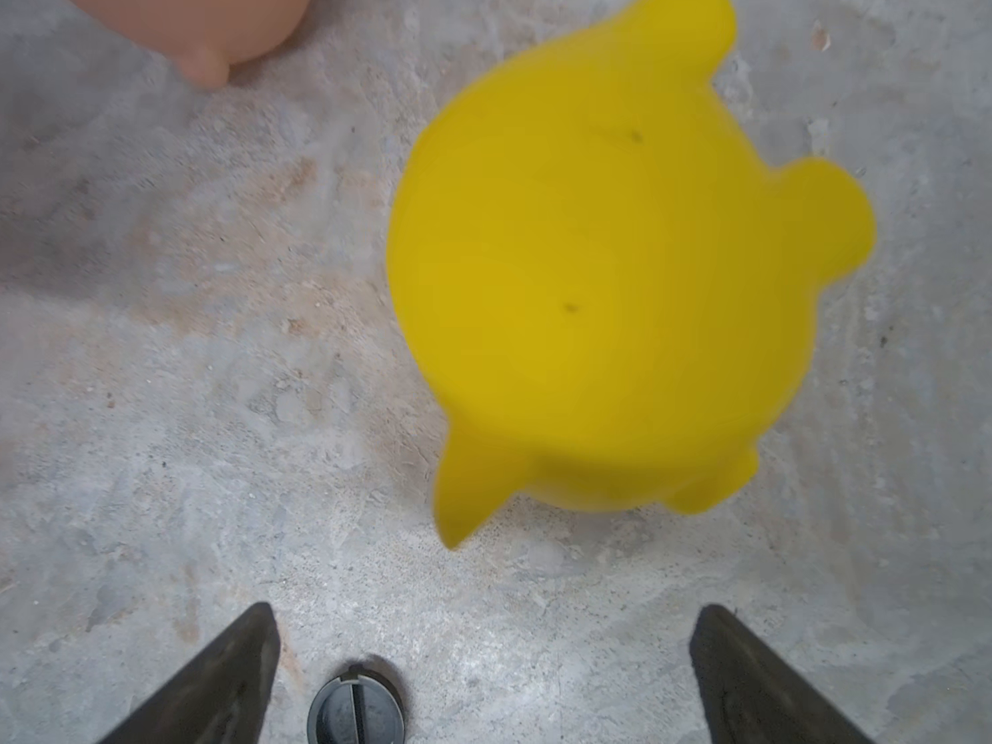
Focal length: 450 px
Query: Side offset from my fingertips to the yellow piggy bank at (612, 264) in cm? Just the number. Positive means right.
Result: +2.5
Query: What's the remaining forward stroke to the yellow piggy bank at (612, 264) in cm? Just the number.
Result: 2.5
